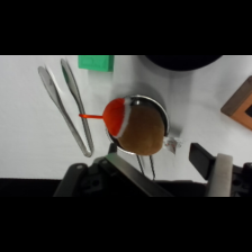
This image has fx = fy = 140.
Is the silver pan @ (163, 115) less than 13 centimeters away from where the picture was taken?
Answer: No
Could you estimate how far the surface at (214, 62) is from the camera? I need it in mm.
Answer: 272 millimeters
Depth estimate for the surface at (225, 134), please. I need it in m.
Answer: 0.321 meters
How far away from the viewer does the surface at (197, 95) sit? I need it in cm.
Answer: 29.6 centimeters
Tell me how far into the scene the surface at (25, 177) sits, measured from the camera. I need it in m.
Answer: 0.422 meters
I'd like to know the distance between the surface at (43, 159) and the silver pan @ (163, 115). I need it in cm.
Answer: 35.5 centimeters
